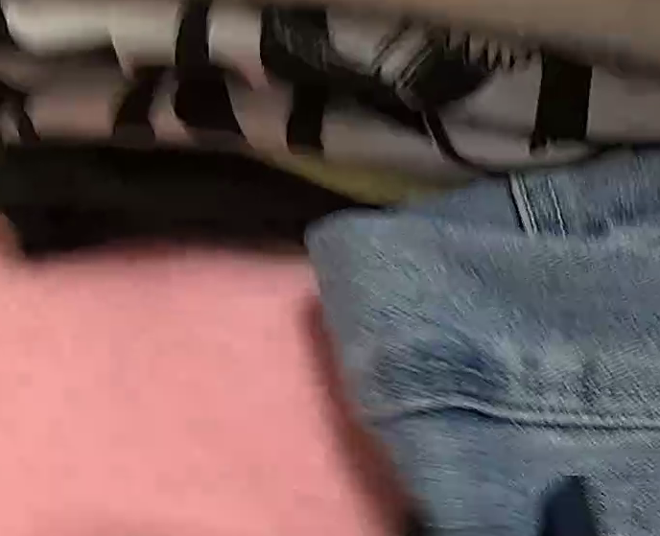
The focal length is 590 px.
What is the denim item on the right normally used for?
Wearing as clothing
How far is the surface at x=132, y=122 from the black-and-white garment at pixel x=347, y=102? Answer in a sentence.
Taking depth into account, the surface at x=132, y=122 and the black-and-white garment at pixel x=347, y=102 are 0.058 metres apart.
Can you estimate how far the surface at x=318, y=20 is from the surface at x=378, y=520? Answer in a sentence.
The distance separating the surface at x=378, y=520 and the surface at x=318, y=20 is roughly 0.106 metres.
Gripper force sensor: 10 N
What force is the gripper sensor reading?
The gripper force sensor reads 10 N.
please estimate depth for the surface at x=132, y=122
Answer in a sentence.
The distance from the camera to the surface at x=132, y=122 is 0.145 metres.
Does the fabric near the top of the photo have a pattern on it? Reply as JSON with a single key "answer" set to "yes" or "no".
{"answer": "yes"}
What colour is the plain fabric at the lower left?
Pink
